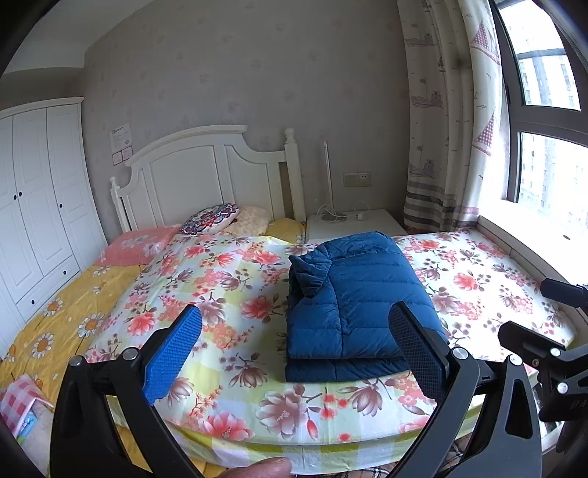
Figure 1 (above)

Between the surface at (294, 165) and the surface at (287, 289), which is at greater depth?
the surface at (294, 165)
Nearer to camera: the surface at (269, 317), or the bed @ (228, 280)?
the surface at (269, 317)
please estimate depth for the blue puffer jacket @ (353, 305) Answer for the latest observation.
33.9 cm
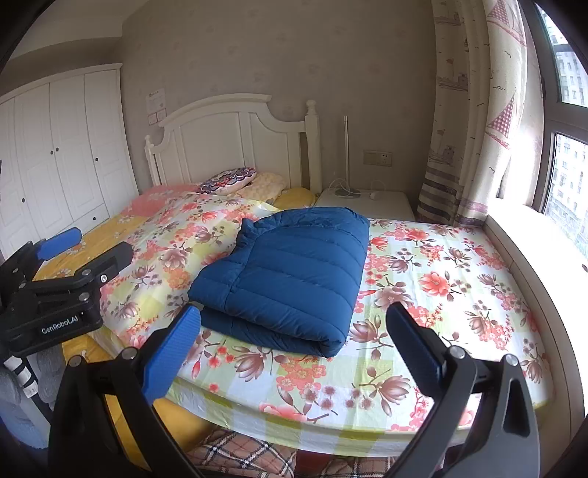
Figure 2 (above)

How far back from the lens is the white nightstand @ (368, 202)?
122.7 cm
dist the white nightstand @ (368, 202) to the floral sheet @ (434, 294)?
88.2 cm
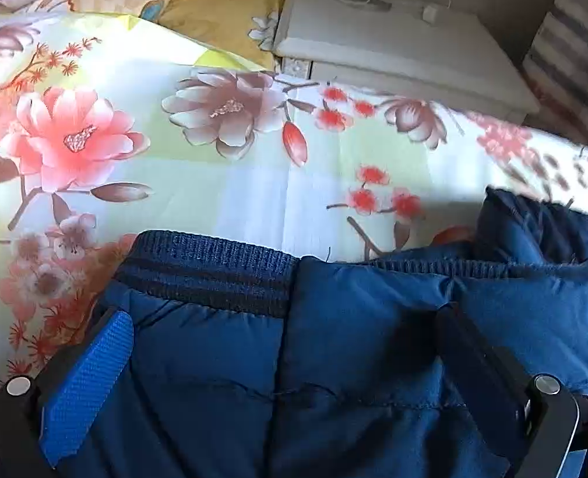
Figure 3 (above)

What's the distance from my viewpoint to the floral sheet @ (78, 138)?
17.9 cm
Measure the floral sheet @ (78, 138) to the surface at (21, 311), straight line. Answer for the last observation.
10.5 cm
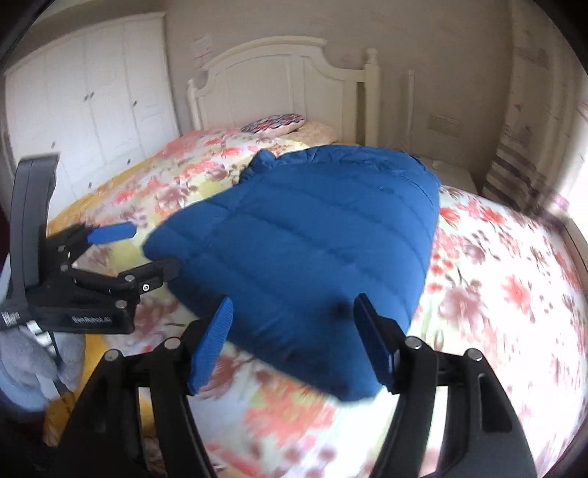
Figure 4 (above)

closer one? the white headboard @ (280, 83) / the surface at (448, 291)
the surface at (448, 291)
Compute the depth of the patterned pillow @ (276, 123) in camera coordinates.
114.7 cm
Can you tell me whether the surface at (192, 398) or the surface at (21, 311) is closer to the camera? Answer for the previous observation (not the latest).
the surface at (192, 398)
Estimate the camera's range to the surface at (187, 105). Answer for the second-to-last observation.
21.0 cm
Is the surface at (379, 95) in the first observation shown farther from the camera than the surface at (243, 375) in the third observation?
yes
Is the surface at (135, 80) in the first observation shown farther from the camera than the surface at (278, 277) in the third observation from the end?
yes
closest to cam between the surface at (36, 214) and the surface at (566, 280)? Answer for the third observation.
the surface at (566, 280)
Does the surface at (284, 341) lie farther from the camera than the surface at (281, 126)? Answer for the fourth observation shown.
no
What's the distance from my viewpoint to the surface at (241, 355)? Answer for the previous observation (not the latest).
11.6 cm
